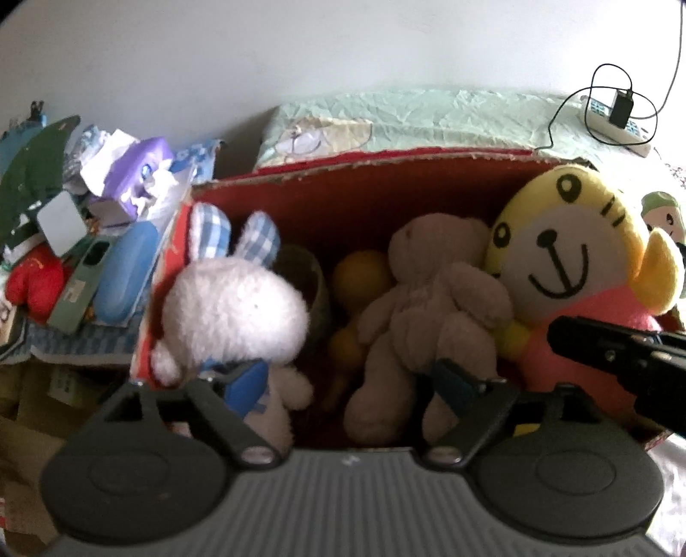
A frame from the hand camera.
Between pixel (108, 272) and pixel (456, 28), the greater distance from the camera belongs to pixel (456, 28).
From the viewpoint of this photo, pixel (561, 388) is 82 millimeters away.
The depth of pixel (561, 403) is 73 millimeters.
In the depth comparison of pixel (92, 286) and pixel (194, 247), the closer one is pixel (194, 247).
